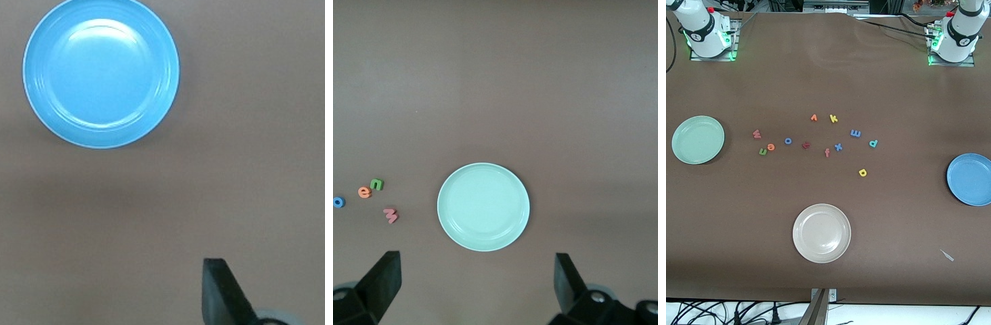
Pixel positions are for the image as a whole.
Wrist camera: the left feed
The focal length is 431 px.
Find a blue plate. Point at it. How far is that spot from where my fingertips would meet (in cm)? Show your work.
Where the fingertips would meet: pixel (77, 268), depth ≈ 16.4 cm
Blue plate: pixel (101, 70), depth ≈ 56.2 cm
Ahead = object depth - fingertip depth = 56.2 - 16.4 = 39.8 cm
Right of the fingertips ≈ 0.7 cm
Down from the fingertips ≈ -10.8 cm
Total distance = √(ahead² + right² + down²) = √(39.8² + 0.7² + (-10.8)²) = 41.2 cm
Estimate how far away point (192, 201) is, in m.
0.599
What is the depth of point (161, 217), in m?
0.602
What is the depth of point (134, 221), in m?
0.602
